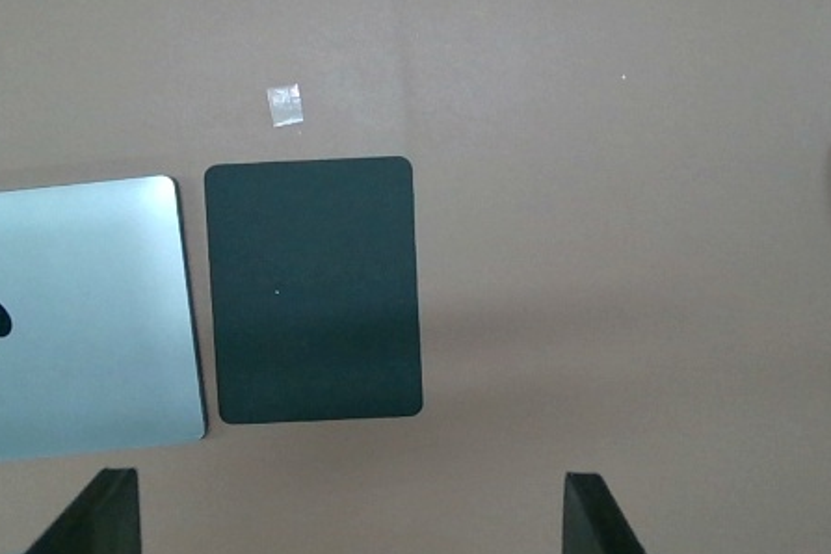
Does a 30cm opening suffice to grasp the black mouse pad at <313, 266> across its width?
yes
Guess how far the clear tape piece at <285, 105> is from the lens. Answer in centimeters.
56.0
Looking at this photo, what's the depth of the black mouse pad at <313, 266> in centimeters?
56.8
